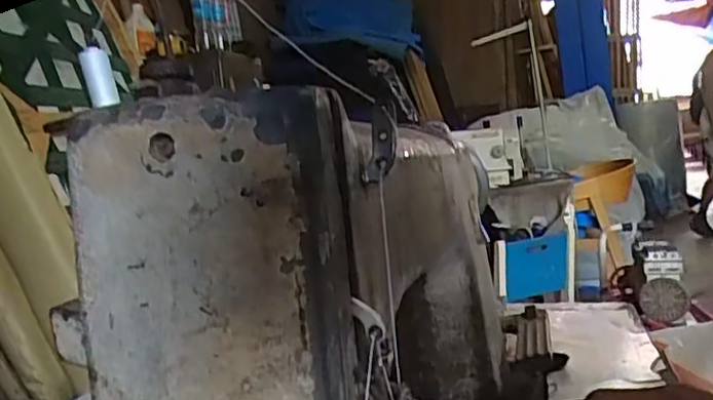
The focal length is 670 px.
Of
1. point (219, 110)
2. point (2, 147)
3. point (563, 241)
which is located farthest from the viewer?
point (563, 241)

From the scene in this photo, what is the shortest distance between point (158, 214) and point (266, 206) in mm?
31

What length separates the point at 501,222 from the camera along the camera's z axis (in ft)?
6.701

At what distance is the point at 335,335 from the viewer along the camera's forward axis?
0.183 metres

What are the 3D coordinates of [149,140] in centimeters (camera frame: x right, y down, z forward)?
(-5.6, -1.6, 17.9)

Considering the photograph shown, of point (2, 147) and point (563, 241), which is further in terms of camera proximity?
point (563, 241)

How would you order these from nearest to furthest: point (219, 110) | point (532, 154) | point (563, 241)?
point (219, 110)
point (563, 241)
point (532, 154)

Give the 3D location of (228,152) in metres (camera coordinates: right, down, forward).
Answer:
(-0.033, -0.012, 0.174)

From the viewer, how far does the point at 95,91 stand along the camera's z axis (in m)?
0.663

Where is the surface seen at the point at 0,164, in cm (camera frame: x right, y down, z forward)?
(-68.9, -6.9, 129.0)

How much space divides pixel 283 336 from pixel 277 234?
0.090 feet

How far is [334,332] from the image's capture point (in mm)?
183

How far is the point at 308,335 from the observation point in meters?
0.175

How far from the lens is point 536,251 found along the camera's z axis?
2.011 meters

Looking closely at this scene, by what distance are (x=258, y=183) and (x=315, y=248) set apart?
0.023m

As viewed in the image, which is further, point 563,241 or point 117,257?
point 563,241

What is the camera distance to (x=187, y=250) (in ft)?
0.586

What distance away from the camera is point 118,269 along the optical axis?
0.186 m

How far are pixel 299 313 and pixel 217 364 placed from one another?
0.027 m

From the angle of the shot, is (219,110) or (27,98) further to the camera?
(27,98)

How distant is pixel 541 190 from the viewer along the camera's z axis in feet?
6.868

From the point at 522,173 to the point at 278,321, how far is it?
2.192 meters

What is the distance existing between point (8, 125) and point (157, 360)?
1271mm
